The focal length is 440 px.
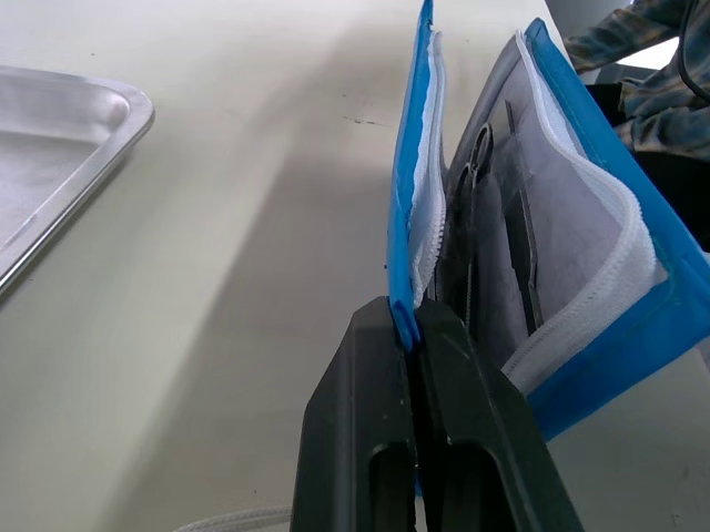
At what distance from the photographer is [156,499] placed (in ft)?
0.41

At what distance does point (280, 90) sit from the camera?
0.31 meters

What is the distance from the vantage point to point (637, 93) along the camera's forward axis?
88.3cm

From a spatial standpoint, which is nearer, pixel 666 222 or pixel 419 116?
pixel 666 222

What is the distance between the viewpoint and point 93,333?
161 mm

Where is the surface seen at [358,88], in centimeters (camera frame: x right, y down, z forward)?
(0.1, -13.0, 32.2)

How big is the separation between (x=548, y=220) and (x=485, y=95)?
3.85 inches

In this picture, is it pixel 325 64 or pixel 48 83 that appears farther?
pixel 325 64

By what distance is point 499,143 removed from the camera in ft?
0.50

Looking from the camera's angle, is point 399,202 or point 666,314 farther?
point 399,202

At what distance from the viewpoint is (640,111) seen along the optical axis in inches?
33.81

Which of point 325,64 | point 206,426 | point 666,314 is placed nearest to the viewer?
point 666,314

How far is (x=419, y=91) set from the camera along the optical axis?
117 millimetres

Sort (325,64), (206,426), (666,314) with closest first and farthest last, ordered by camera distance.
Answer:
(666,314)
(206,426)
(325,64)

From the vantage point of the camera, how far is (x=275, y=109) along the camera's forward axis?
0.29 m

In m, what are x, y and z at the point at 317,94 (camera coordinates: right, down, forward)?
(-0.029, -0.120, 0.311)

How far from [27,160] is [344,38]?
278mm

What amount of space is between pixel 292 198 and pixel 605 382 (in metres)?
0.17

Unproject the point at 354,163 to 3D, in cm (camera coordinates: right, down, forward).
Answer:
(-0.2, -5.7, 25.0)

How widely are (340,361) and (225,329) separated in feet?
0.34

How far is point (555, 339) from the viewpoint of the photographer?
0.08 m

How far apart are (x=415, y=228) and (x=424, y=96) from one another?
4.3 cm
